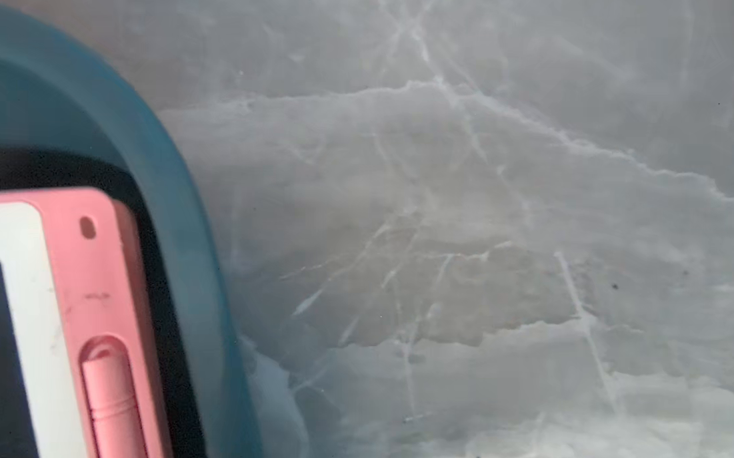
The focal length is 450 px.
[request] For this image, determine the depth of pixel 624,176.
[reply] Estimated at 155 mm.
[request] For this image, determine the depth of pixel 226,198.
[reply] Estimated at 143 mm.
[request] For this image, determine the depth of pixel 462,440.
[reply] Estimated at 136 mm.
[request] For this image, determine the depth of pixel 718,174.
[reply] Estimated at 158 mm.
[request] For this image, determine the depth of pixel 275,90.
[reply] Estimated at 151 mm.
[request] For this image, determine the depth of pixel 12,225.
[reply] Estimated at 88 mm.
